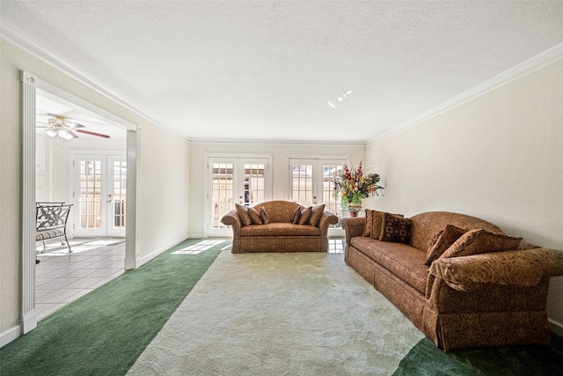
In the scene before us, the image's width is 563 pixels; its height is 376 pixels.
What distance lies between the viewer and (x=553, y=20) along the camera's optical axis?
1.72m

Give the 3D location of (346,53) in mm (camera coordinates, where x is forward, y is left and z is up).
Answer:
(2148, -582, 1211)

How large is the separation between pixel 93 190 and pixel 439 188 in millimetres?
7349

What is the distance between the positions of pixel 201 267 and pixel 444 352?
316 centimetres

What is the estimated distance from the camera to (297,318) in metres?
2.27

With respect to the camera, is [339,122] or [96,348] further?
[339,122]

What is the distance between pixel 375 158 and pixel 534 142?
336 cm

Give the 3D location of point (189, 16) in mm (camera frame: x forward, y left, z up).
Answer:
(1700, 654, 1221)

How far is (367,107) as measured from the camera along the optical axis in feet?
11.7

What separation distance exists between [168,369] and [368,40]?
113 inches

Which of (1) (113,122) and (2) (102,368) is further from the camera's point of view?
(1) (113,122)

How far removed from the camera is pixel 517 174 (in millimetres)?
2383

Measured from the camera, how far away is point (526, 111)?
2.32 meters

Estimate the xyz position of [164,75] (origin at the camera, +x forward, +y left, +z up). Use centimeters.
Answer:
(262, 128, 123)

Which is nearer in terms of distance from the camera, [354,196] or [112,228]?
[354,196]

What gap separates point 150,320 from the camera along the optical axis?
2.23 m

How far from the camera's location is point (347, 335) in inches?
78.6

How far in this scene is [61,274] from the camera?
341 centimetres

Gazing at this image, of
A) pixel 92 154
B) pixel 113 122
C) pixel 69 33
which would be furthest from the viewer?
pixel 92 154

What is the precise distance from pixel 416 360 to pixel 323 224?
3006 millimetres

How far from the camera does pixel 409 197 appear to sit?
4207 mm

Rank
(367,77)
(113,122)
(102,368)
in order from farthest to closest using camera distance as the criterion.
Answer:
(113,122) > (367,77) > (102,368)

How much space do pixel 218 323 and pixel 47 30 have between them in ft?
9.20
